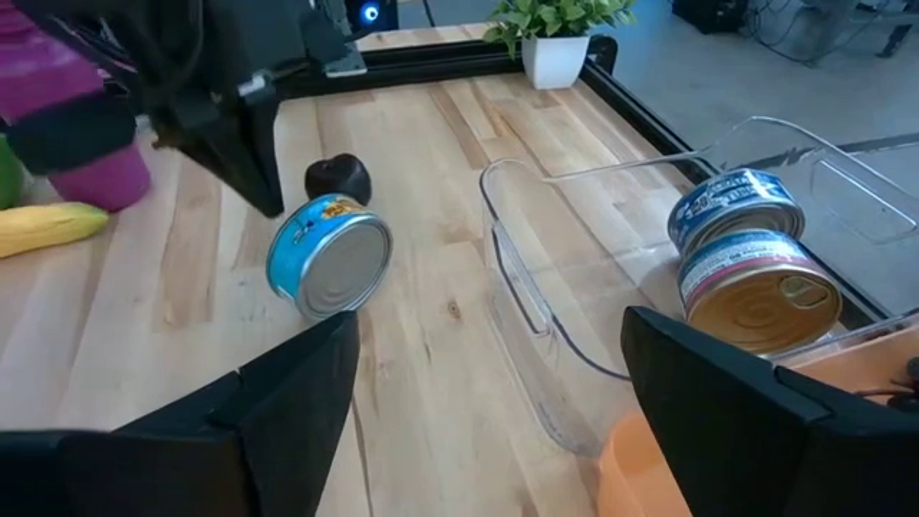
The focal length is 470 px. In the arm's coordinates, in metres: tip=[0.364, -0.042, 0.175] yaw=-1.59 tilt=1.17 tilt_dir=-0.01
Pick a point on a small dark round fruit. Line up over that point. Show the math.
Small dark round fruit: pixel (336, 177)
Spot straight below the gripper: below the image
Error right in the image ≈ -0.115 m
Error up in the image ≈ 0.256 m
Image right, in the arm's axes = (cos(yaw), sin(yaw)) = (cos(-1.59), sin(-1.59)) = (-0.019, -1.000)
Image up, in the arm's axes = (-sin(yaw), cos(yaw)) = (1.000, -0.019)
Move = error right × image right + error up × image up = -0.115 × (-0.019, -1.000) + 0.256 × (1.000, -0.019) = (0.258, 0.110) m
New position = tip + move = (0.364, -0.042) + (0.258, 0.110) = (0.622, 0.068) m
Length of the move = √(0.258² + 0.110²) = 0.280 m
Lined up already (within 0.02 m)? 0.280 ≥ 0.02, so no
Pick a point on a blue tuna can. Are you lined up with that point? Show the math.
Blue tuna can: pixel (330, 253)
Spot straight below the gripper: below the image
Error right in the image ≈ -0.094 m
Error up in the image ≈ 0.145 m
Image right, in the arm's axes = (cos(yaw), sin(yaw)) = (cos(-1.59), sin(-1.59)) = (-0.019, -1.000)
Image up, in the arm's axes = (-sin(yaw), cos(yaw)) = (1.000, -0.019)
Move = error right × image right + error up × image up = -0.094 × (-0.019, -1.000) + 0.145 × (1.000, -0.019) = (0.147, 0.091) m
New position = tip + move = (0.364, -0.042) + (0.147, 0.091) = (0.511, 0.049) m
Length of the move = √(0.147² + 0.091²) = 0.173 m
Lined up (within 0.02 m)? 0.173 ≥ 0.02, so no
